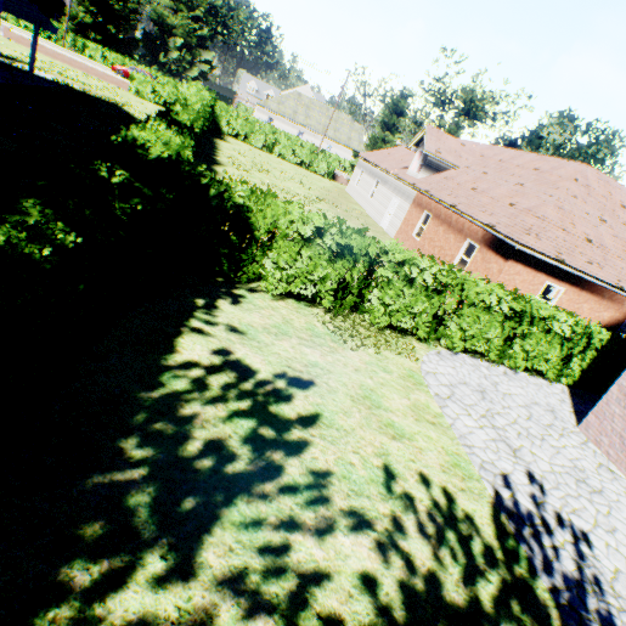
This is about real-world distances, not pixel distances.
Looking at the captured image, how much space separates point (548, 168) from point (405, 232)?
8.04 meters

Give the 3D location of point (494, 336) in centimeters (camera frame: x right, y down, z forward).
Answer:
(525, 65, 1102)

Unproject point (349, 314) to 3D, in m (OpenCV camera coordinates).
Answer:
(1.02, 0.01, 10.68)

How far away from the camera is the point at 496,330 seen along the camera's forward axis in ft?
36.3

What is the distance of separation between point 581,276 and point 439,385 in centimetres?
964

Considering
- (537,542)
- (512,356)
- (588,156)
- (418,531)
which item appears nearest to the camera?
(418,531)

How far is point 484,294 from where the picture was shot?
1042cm

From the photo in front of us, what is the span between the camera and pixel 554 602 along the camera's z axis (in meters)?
5.16

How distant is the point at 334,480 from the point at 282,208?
5871 mm

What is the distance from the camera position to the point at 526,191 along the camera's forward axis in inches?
680

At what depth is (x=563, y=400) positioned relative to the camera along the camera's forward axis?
11638 millimetres

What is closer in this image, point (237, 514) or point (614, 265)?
point (237, 514)

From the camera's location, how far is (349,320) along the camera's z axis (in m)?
10.4

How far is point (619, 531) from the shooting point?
7.03 meters

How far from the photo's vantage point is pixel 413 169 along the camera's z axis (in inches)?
1001

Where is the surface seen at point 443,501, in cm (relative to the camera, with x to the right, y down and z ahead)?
(198, 284, 596)

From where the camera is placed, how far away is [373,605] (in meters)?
4.25

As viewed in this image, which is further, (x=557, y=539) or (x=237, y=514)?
(x=557, y=539)

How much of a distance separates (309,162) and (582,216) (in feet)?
90.6

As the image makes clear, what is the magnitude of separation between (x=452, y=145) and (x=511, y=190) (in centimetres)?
731

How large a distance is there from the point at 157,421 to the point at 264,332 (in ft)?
10.7

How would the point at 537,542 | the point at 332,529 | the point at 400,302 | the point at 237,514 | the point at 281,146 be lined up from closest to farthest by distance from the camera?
the point at 237,514 < the point at 332,529 < the point at 537,542 < the point at 400,302 < the point at 281,146

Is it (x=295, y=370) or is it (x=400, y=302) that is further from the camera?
(x=400, y=302)
